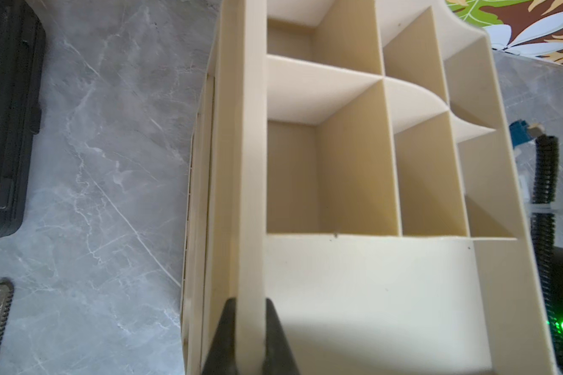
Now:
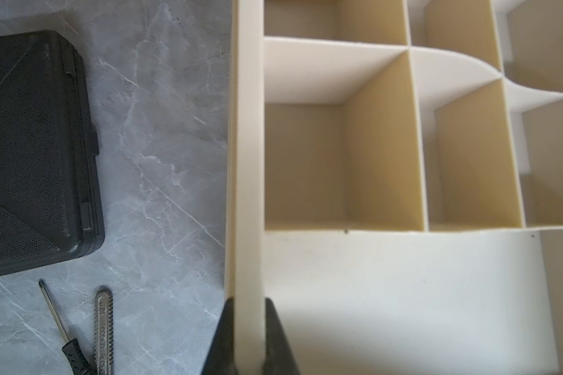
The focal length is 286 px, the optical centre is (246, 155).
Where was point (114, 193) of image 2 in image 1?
[45, 178]
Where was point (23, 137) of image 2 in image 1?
out of view
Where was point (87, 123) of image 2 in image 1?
[33, 98]
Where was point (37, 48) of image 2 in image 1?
out of view
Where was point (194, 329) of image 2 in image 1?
[101, 343]
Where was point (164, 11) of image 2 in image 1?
[144, 13]
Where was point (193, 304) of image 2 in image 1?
[107, 314]
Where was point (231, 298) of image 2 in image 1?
on the gripper
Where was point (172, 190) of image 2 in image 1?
[111, 187]
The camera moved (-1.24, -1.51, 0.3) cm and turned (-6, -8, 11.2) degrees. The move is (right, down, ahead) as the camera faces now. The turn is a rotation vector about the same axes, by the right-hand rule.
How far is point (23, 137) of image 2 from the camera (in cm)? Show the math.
Match in image 1: out of view, so can't triangulate
Depth: about 28.8 cm
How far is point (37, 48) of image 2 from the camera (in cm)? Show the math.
Match in image 1: out of view, so can't triangulate
Depth: about 30.2 cm
